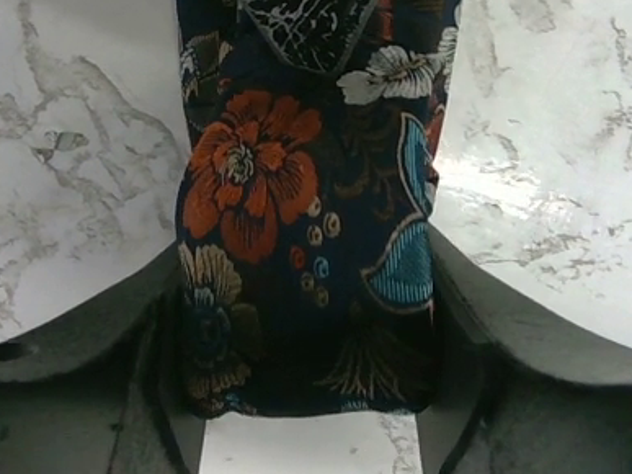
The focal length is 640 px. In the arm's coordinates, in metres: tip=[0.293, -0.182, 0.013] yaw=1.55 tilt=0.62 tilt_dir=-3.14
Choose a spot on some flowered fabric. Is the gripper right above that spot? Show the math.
Flowered fabric: at (306, 192)
Where the gripper would land: (311, 229)
Error right in the image ≈ 0.001 m
Error up in the image ≈ 0.024 m
Image right, in the arm's axes = (cos(yaw), sin(yaw)) = (cos(1.55), sin(1.55)) = (0.021, 1.000)
Image up, in the arm's axes = (-sin(yaw), cos(yaw)) = (-1.000, 0.021)
Move = error right · image right + error up · image up = 0.001 · (0.021, 1.000) + 0.024 · (-1.000, 0.021) = (-0.024, 0.002) m
Goal = tip + move = (0.293, -0.182) + (-0.024, 0.002) = (0.269, -0.180) m
Distance to move = √((-0.024)² + 0.002²) = 0.024 m
Lined up (within 0.02 m)? 0.024 ≥ 0.02, so no
